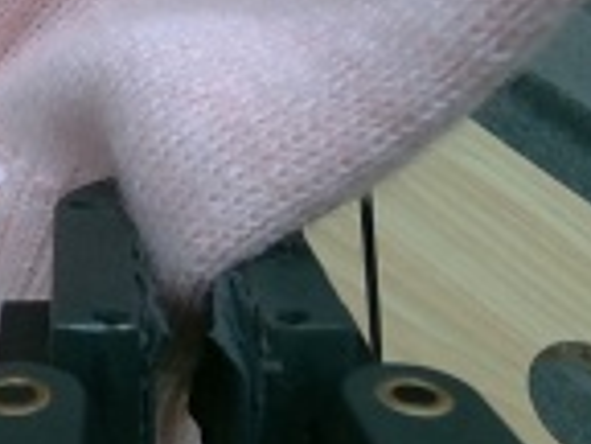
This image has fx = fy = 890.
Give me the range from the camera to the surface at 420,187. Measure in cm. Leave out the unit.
39.4
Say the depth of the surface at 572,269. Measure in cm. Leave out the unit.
39.1
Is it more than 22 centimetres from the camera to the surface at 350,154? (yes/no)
No
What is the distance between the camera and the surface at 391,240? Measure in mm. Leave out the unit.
372
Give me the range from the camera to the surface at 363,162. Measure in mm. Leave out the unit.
91
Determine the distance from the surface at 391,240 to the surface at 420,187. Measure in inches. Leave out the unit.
1.3
